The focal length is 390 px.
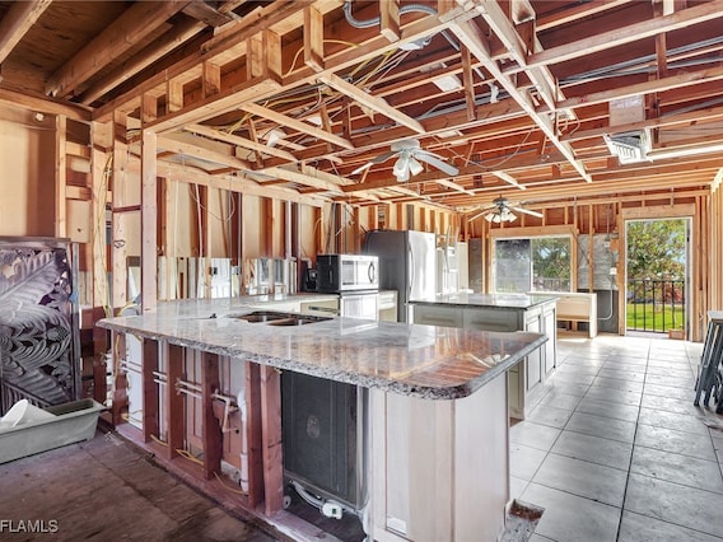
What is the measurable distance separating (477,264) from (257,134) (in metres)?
6.29

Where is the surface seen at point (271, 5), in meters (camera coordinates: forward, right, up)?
(1.82, -0.42, 1.24)

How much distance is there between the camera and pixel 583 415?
130 inches

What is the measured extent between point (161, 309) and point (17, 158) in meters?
1.52

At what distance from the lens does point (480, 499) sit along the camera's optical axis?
1.61 meters

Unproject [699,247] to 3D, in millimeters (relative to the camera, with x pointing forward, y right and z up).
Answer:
(6215, 5673, 395)

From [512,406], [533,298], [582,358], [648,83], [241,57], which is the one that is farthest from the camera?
[582,358]

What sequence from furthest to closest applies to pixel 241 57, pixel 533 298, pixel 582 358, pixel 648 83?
pixel 582 358 > pixel 533 298 > pixel 241 57 > pixel 648 83

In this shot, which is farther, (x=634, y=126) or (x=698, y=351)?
(x=698, y=351)

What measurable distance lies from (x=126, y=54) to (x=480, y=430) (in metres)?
3.09

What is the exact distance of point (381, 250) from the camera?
5.82m

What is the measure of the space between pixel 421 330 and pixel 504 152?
2.86m

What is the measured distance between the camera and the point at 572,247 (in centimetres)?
745

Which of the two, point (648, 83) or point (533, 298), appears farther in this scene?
point (533, 298)

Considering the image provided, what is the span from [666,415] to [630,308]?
534 centimetres

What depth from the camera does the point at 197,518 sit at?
1945 mm

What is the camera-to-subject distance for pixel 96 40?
247cm

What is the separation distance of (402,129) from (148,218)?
2.01 meters

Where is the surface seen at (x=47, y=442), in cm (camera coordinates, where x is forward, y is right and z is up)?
(263, -206, -113)

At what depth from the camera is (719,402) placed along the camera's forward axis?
3.32m

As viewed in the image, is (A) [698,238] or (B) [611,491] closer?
(B) [611,491]

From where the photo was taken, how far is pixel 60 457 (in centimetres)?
255

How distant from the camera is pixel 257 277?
461cm
